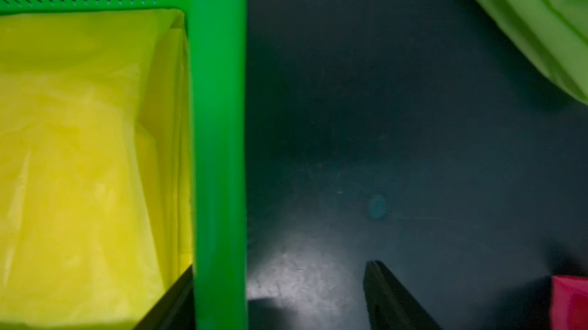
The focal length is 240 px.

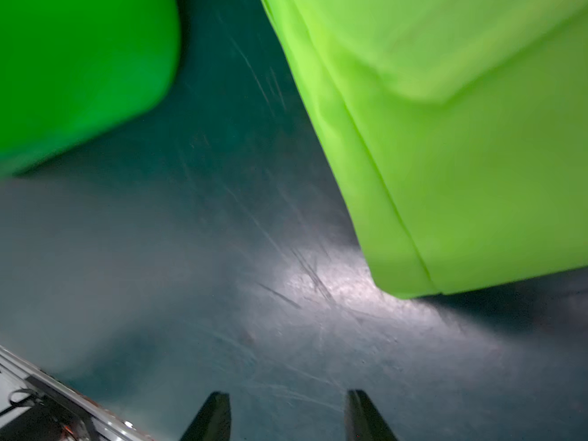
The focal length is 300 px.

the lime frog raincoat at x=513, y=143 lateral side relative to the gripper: Right
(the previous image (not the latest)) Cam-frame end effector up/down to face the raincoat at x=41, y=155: Up
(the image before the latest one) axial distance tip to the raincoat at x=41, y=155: 5.3 cm
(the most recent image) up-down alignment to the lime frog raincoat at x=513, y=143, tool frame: 7.5 cm up
